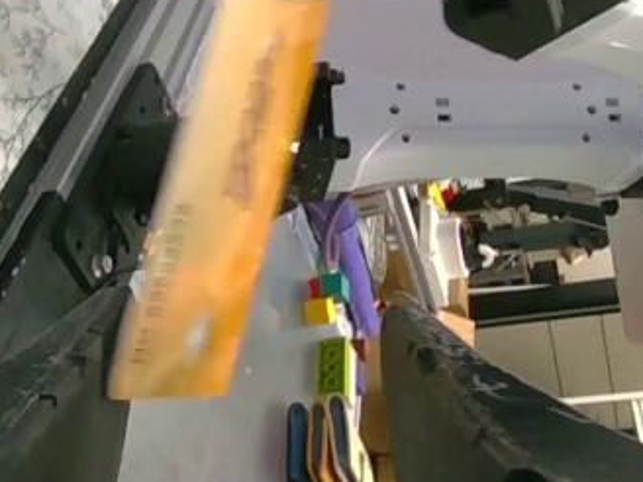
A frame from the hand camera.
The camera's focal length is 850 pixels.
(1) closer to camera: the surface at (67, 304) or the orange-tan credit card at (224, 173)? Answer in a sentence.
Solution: In the comparison between the surface at (67, 304) and the orange-tan credit card at (224, 173), the closer to the camera is the orange-tan credit card at (224, 173).
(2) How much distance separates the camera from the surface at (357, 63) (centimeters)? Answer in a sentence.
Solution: Seen from the camera, the surface at (357, 63) lies at a depth of 84.6 cm.
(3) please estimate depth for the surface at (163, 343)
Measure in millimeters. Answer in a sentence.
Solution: The depth of the surface at (163, 343) is 132 mm.
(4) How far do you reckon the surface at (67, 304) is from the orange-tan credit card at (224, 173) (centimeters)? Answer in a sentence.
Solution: The real-world distance between the surface at (67, 304) and the orange-tan credit card at (224, 173) is approximately 36.7 cm.
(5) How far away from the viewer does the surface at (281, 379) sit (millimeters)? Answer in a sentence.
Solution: Looking through the camera, the surface at (281, 379) is about 796 mm away.
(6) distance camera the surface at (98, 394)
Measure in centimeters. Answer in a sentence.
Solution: The distance from the camera to the surface at (98, 394) is 9.7 cm.
